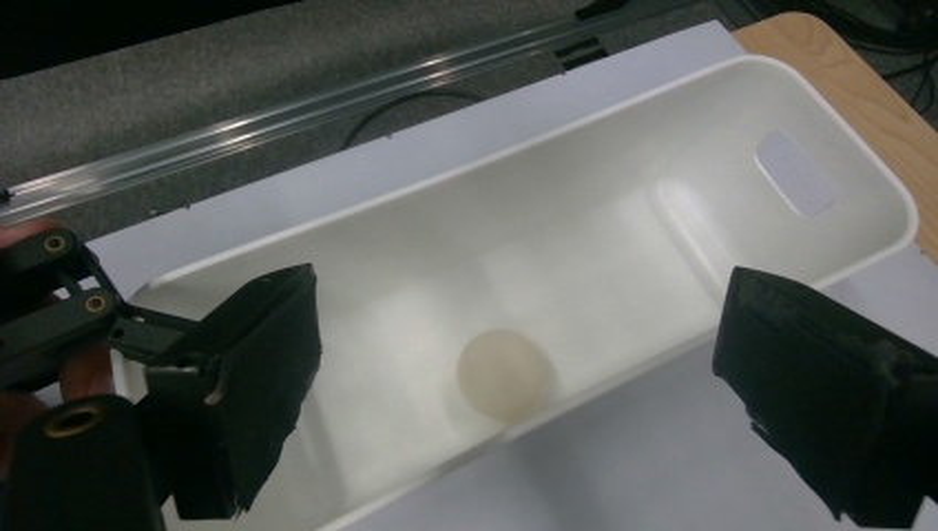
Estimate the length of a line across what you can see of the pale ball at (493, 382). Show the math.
True size ≈ 4.7 cm
Opposite edges: (463, 398), (547, 356)
Apparent size = √((547 − 463)² + (398 − 356)²) = 94 px
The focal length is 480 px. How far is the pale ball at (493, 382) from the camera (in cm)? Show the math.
Distance = focal length × true size / apparent size = 480 × 4.7 / 94 = 24.0 cm
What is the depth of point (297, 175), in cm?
29.1
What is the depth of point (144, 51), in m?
1.23
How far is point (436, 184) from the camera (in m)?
0.18
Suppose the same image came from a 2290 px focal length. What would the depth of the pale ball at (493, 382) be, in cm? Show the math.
Distance = focal length × true size / apparent size = 2290 × 4.7 / 94 = 114.5 cm
